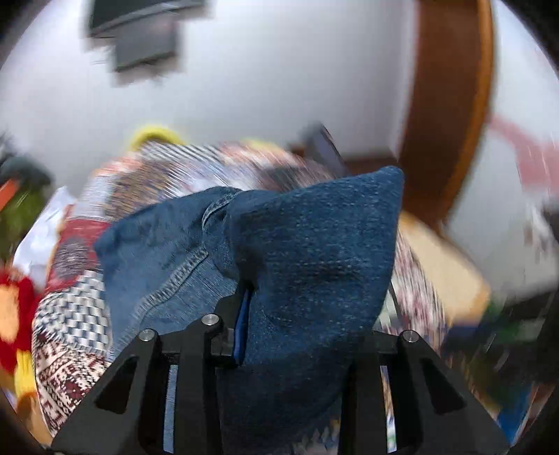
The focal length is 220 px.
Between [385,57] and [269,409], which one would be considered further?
[385,57]

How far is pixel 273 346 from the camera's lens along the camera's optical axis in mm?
69

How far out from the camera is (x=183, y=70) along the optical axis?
915 mm

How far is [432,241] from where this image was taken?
329 millimetres

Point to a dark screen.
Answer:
(129, 8)

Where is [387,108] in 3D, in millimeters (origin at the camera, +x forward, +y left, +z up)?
(1624, -1010, 1099)

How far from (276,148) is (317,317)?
636mm

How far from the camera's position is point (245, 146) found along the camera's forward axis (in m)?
0.636

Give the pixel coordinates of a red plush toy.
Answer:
[14,308]

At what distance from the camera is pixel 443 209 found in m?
1.033

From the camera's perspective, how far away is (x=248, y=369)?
0.219 feet

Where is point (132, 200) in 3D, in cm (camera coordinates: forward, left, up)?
(41.4, 34.5, 5.9)

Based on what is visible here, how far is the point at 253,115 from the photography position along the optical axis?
1288mm

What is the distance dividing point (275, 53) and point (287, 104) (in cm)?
38.9

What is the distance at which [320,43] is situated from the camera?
3.512 ft

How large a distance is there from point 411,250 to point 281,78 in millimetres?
1343

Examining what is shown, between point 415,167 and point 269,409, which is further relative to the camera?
point 415,167

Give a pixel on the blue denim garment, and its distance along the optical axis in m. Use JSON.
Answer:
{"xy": [307, 266], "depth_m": 0.070}

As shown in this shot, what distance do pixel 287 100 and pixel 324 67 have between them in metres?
0.391

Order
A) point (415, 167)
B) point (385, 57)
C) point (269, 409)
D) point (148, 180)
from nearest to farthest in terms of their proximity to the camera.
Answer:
1. point (269, 409)
2. point (148, 180)
3. point (385, 57)
4. point (415, 167)

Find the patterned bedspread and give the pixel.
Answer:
(70, 336)
